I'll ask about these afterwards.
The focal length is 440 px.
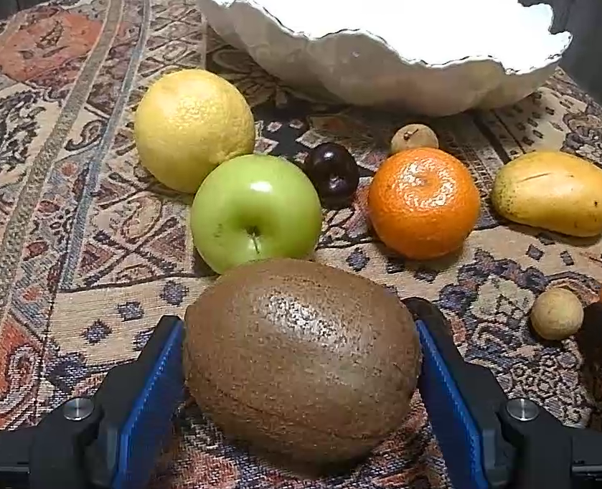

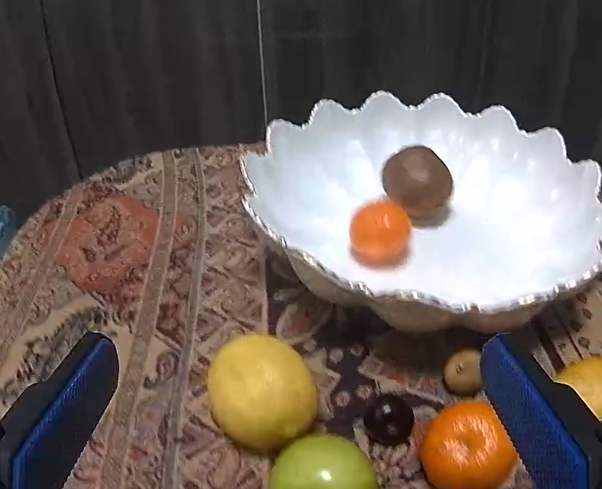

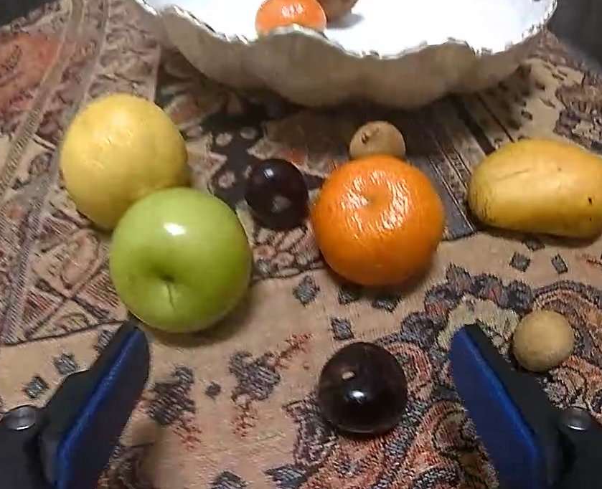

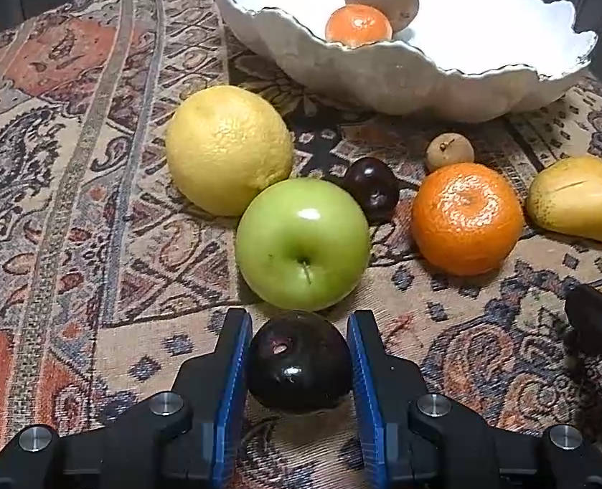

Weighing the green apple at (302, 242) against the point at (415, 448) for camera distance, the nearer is the point at (415, 448).
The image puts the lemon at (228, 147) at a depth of 162 mm.
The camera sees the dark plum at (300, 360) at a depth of 103 mm.
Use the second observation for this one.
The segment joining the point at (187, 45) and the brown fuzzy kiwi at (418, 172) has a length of 555 mm.
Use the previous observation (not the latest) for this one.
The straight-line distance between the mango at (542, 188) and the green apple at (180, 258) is 144 mm.
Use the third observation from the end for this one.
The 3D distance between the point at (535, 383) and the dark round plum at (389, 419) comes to 136 mm.
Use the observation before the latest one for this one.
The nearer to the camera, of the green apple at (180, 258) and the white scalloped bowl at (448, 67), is the green apple.
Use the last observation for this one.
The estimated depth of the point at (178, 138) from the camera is 168 mm.
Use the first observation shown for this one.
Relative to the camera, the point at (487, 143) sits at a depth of 257 mm.
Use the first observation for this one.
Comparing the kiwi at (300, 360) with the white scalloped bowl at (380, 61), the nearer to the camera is the kiwi.
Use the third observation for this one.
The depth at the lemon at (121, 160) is 149 mm.
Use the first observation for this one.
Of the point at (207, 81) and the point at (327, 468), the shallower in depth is the point at (327, 468).
